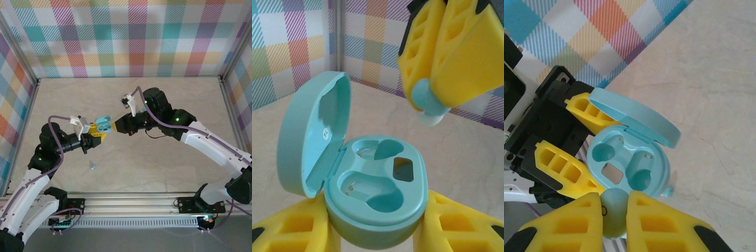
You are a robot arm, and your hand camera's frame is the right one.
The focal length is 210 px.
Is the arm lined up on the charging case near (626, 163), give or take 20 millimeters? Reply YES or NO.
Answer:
YES
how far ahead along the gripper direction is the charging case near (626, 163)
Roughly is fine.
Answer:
3 centimeters
